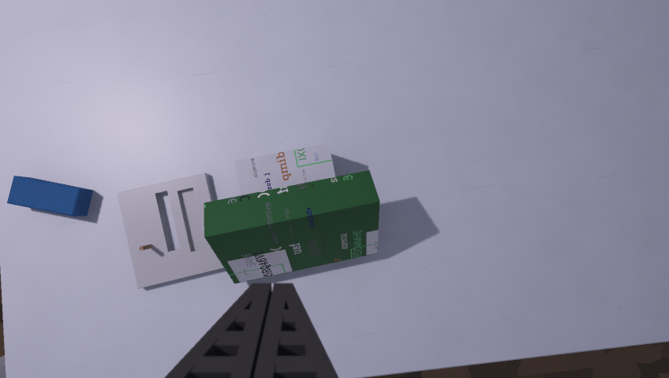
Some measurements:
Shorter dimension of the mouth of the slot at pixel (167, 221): 1.3 centimetres
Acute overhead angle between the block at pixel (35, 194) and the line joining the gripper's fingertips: 11 deg
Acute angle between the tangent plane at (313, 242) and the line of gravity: 35 deg
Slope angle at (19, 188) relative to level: 0 deg
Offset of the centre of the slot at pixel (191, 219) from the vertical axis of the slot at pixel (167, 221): 2.5 centimetres
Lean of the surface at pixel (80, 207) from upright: 1 deg
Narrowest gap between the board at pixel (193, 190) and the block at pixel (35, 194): 2.9 centimetres
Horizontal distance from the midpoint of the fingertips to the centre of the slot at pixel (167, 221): 14.2 centimetres
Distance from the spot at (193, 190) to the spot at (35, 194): 15.0 centimetres
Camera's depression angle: 85 deg
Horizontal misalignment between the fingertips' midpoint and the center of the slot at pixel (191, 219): 11.7 centimetres
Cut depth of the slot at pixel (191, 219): 0.6 centimetres
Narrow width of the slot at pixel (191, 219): 1.7 centimetres
